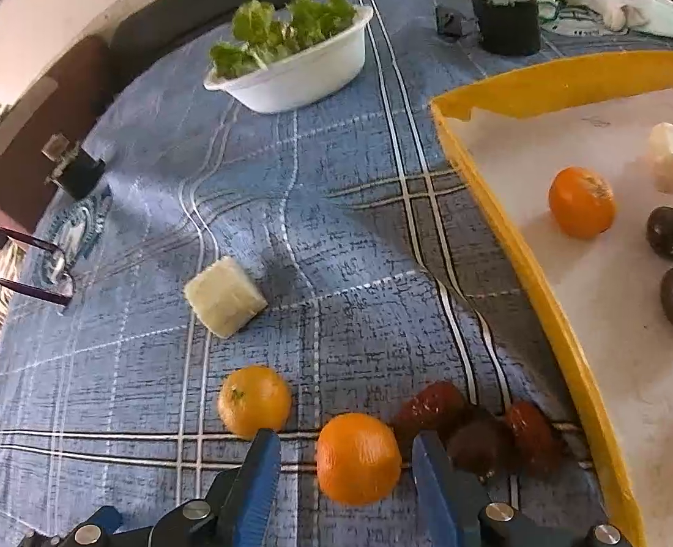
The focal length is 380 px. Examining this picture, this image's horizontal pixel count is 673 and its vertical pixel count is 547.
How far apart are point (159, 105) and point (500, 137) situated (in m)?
0.451

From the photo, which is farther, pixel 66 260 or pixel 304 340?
pixel 66 260

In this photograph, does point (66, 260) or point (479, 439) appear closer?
point (479, 439)

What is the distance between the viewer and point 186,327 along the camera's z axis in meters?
0.225

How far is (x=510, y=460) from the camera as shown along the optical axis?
0.373 ft

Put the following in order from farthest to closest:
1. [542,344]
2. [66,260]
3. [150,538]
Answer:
[66,260]
[542,344]
[150,538]

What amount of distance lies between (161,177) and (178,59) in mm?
405

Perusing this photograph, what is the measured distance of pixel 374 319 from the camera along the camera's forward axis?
0.178 m

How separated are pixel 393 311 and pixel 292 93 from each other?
20.0 cm

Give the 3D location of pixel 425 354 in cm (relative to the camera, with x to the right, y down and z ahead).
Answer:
(4.0, 3.6, 16.2)

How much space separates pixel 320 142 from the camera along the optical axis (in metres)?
0.265

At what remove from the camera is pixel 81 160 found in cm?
39.5

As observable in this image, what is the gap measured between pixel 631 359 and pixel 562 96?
165 millimetres

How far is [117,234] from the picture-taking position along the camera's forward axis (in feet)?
1.052

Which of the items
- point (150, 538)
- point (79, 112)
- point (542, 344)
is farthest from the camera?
point (79, 112)

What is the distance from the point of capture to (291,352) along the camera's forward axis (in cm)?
18.8

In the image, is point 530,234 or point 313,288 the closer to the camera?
point 530,234

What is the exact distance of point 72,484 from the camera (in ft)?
0.644

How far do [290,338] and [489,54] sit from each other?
284 mm

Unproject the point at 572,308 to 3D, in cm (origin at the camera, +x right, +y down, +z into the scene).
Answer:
(10.5, 1.1, 14.3)

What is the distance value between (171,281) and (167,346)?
5.0 centimetres

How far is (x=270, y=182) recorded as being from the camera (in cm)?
24.9

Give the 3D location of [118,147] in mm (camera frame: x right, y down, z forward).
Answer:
(-292, -185, 432)
